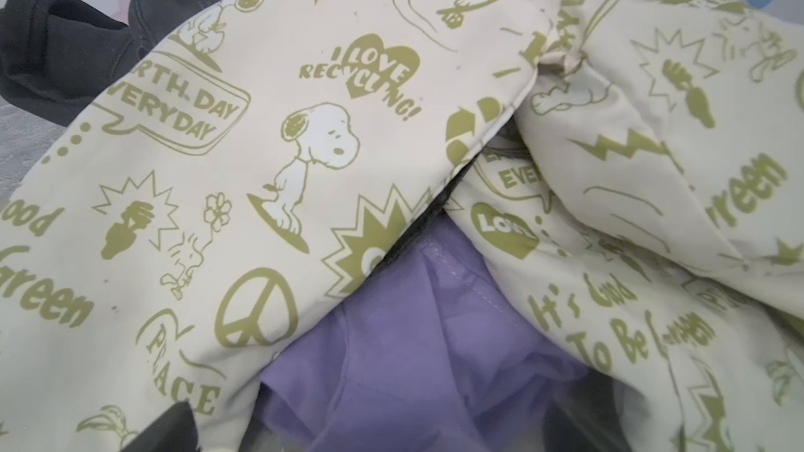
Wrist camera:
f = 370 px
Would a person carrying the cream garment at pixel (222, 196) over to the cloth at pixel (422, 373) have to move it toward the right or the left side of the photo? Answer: right
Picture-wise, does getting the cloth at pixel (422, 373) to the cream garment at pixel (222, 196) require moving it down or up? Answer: up
